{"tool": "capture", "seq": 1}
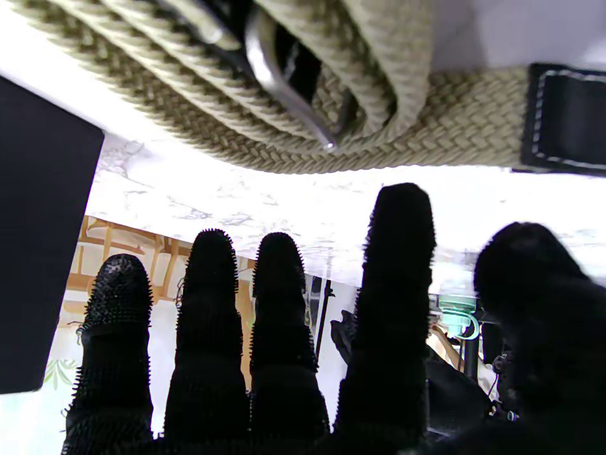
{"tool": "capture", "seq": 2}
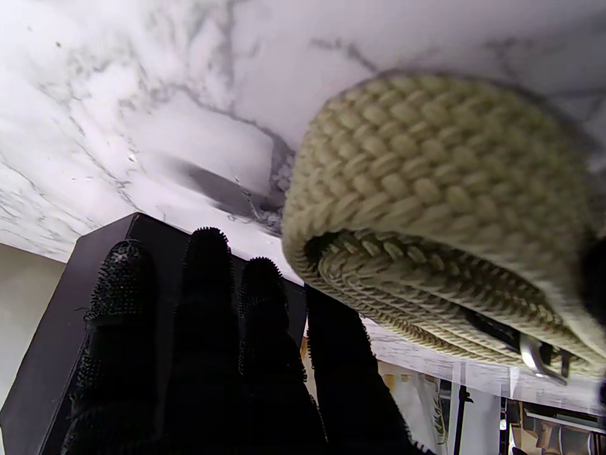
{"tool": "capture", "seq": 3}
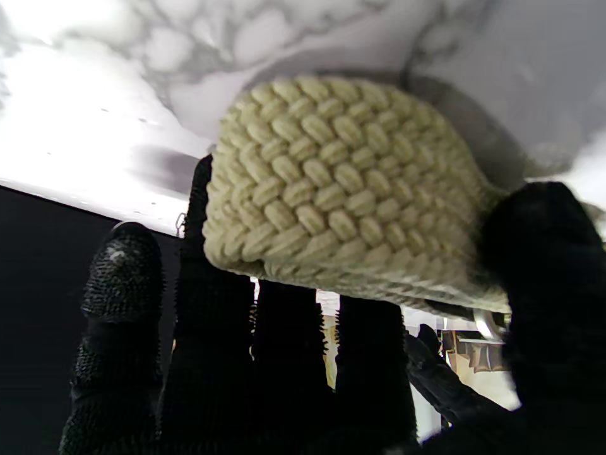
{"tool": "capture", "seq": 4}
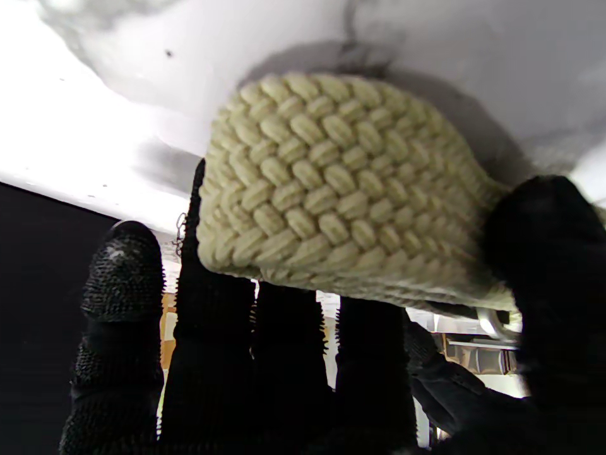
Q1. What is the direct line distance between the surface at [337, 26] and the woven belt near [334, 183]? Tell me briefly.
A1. Roughly 2.5 cm.

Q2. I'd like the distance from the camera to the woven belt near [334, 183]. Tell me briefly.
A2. Maybe 6.0 cm.

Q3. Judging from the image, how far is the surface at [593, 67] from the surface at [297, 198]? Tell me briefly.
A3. Just about 5.6 cm.

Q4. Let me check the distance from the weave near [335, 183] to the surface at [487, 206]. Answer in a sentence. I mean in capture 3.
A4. That's roughly 3.8 cm.

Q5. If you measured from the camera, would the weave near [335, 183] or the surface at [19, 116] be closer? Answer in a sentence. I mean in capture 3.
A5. The weave near [335, 183] is closest.

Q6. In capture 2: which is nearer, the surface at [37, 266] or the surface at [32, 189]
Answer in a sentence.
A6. The nearer one is the surface at [32, 189].

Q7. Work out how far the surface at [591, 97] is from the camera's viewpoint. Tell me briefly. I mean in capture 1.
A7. Roughly 11.7 cm from the viewpoint.

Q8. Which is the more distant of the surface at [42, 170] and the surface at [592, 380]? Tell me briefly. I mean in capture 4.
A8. Probably the surface at [42, 170].

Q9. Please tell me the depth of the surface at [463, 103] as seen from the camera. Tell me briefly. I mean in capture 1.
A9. Somewhere near 11.9 cm.

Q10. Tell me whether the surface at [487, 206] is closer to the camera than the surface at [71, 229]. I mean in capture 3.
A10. Yes

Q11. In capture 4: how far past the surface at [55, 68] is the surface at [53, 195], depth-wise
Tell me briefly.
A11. Just about 7.2 cm.

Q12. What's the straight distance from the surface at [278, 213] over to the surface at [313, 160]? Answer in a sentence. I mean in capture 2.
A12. My estimate is 7.5 cm.

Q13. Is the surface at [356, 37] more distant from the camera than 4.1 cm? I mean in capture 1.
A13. Yes

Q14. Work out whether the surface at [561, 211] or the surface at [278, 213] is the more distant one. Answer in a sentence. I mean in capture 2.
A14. The surface at [278, 213] is further.

